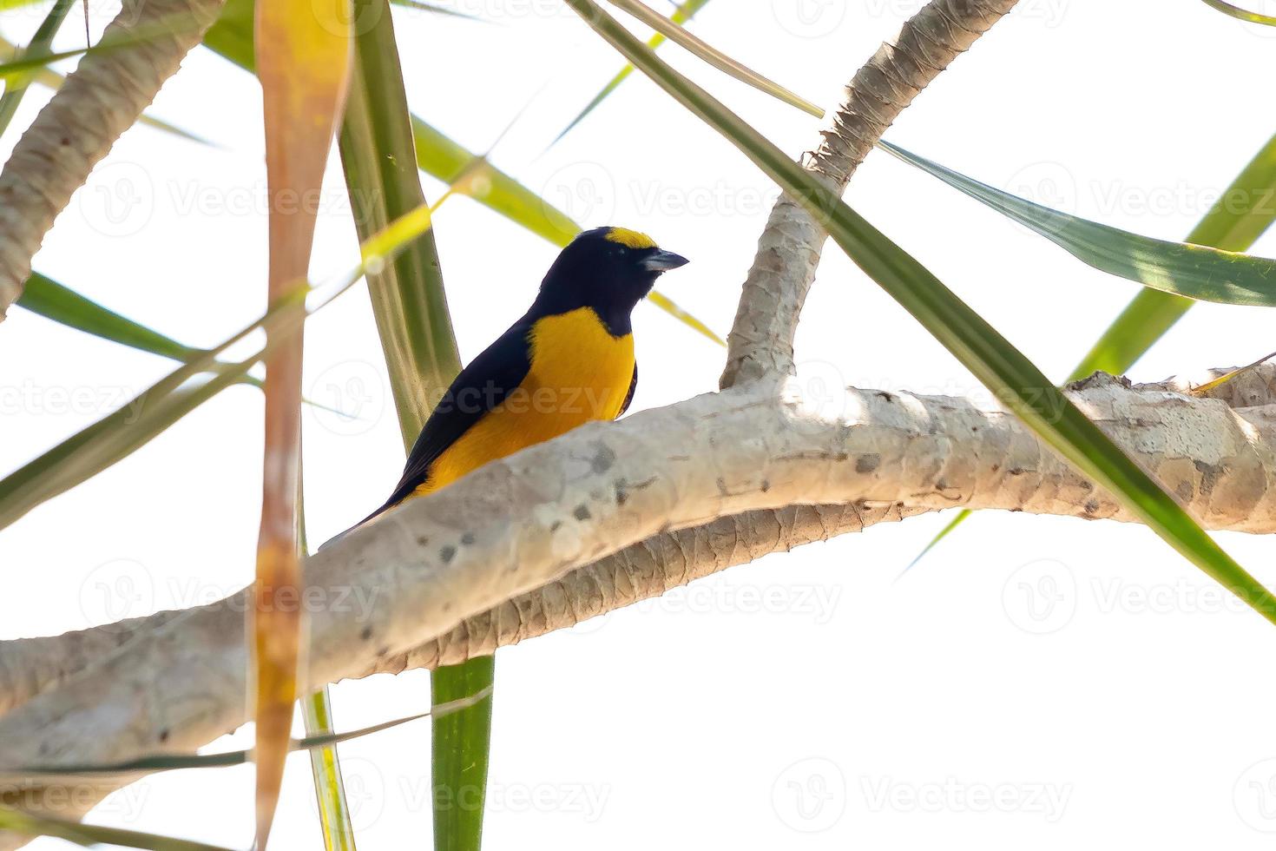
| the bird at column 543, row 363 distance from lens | 0.37 meters |
